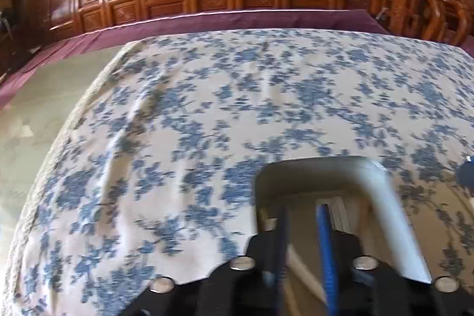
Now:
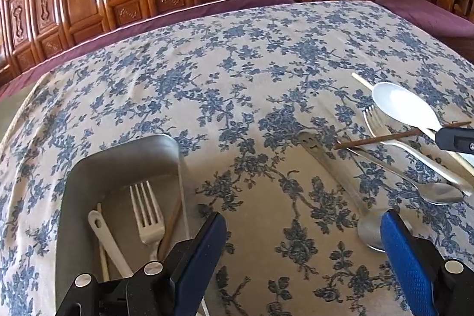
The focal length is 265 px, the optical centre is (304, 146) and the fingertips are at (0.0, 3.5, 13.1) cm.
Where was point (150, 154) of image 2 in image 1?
[340, 172]
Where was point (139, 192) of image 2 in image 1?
[336, 208]
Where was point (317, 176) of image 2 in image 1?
[460, 210]
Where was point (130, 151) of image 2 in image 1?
[326, 166]
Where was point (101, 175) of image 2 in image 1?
[277, 181]
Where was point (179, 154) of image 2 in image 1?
[383, 179]
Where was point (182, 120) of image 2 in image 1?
[339, 137]
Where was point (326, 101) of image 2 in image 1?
[455, 147]
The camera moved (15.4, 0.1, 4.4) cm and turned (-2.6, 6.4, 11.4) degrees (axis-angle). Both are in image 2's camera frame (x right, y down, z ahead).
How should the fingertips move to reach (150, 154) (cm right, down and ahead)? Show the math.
Match in image 1: (340, 172)
Lens distortion: too large to triangulate
Depth by eye ≈ 21.5 cm
Right of the camera ≈ -14.2 cm
Down from the camera ≈ 0.8 cm
From the fingertips = (right, down, depth) − fingertips = (-14.2, 0.8, 21.5) − (0.0, 3.5, 13.1) = (-14.2, -2.7, 8.4) cm
Would closing now pinch that exact spot? no
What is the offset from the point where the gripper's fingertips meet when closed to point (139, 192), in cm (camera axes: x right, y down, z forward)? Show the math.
Match in image 1: (336, 208)
Lens distortion: too large to triangulate
Depth by eye ≈ 20.9 cm
Right of the camera ≈ -15.3 cm
Down from the camera ≈ 4.3 cm
From the fingertips = (right, down, depth) − fingertips = (-15.3, 4.3, 20.9) − (0.0, 3.5, 13.1) = (-15.3, 0.8, 7.8) cm
Would closing now pinch that exact spot? no
